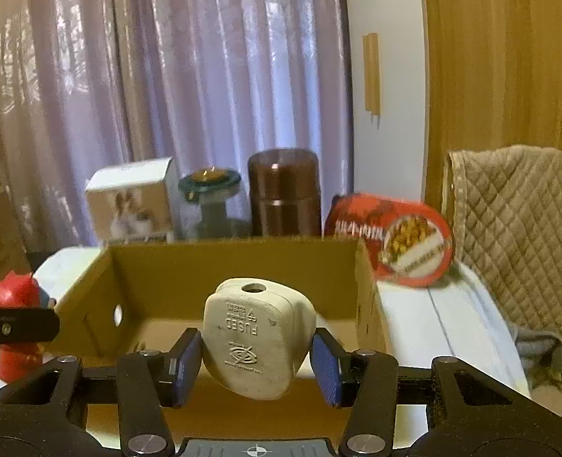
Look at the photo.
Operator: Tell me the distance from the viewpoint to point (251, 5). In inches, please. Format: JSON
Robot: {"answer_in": 46.7}
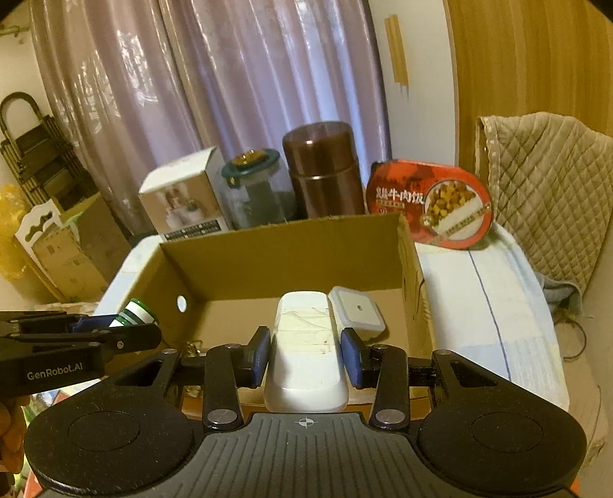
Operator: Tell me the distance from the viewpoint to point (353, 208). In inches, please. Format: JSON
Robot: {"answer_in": 17.4}
